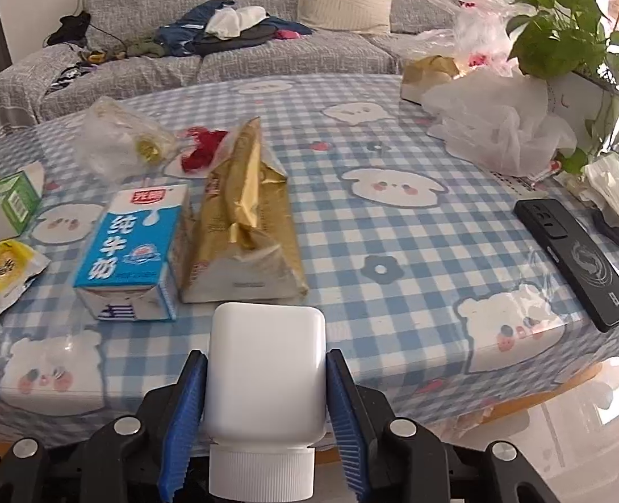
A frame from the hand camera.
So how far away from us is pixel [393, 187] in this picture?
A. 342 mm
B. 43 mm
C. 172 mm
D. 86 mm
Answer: A
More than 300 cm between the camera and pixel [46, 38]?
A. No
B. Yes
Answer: A
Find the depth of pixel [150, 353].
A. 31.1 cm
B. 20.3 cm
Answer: B
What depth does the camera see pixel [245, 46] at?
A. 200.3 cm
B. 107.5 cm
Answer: B
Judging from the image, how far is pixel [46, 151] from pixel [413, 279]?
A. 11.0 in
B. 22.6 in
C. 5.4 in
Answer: B
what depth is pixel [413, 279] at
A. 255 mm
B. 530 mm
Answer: A
